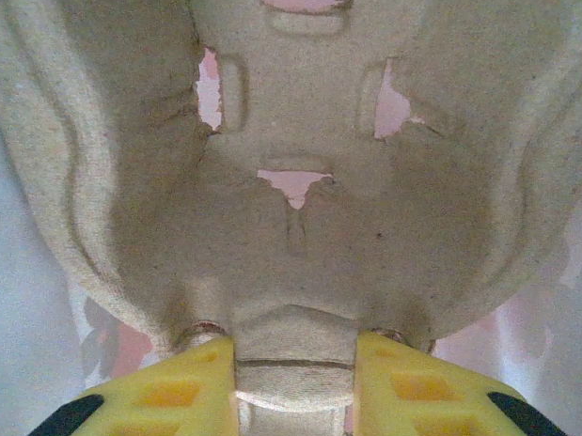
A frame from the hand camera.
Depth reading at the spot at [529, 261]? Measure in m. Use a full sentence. In this image, the depth of the spot at [529, 261] is roughly 0.085 metres.
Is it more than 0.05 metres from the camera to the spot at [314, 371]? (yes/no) Yes.
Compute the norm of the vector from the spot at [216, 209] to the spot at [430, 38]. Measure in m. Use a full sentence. As the crow flies, the spot at [216, 209] to the spot at [430, 38] is 0.070 metres.
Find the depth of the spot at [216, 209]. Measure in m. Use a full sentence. The camera's distance to the spot at [216, 209] comes out to 0.106 metres.
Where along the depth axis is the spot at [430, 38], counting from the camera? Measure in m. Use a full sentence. In camera coordinates, the spot at [430, 38] has a depth of 0.086 metres.
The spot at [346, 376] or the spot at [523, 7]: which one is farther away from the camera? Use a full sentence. Checking the spot at [346, 376] against the spot at [523, 7], the farther from the camera turns out to be the spot at [346, 376].
